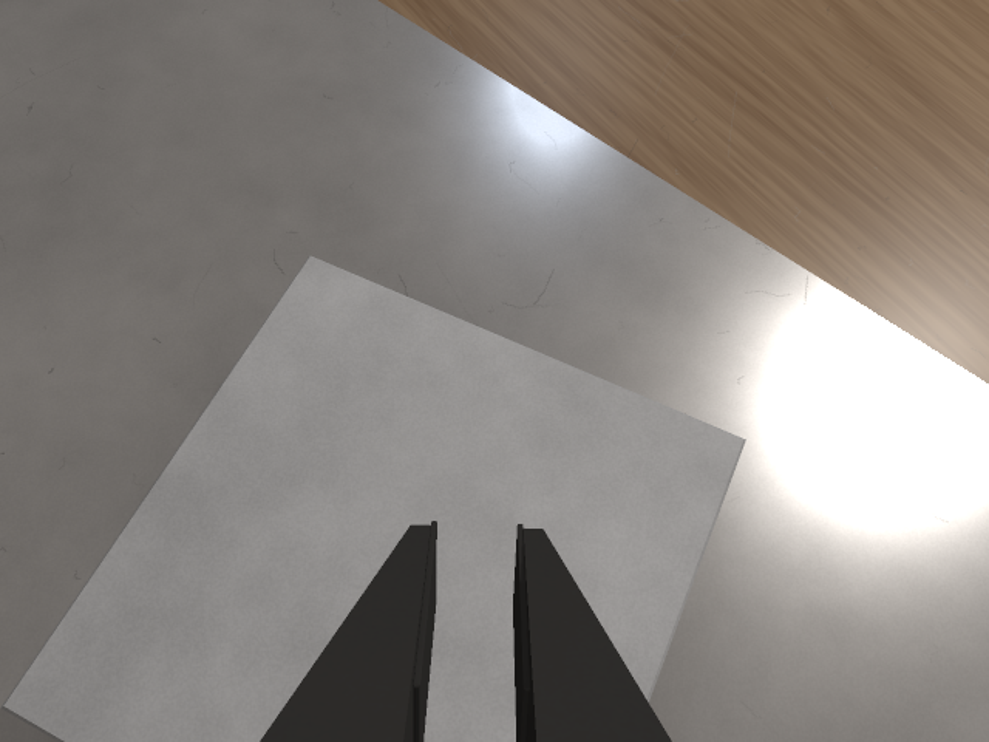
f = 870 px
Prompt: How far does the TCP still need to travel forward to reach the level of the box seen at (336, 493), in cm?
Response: approximately 8.8cm

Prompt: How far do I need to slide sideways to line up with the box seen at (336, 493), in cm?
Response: 3.9cm left

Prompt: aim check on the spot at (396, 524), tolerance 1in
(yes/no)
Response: no

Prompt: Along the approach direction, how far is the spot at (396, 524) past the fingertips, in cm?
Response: approximately 8.1cm

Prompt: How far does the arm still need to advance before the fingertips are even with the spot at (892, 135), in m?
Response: approximately 0.234m

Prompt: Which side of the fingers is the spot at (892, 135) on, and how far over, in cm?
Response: 15.5cm right

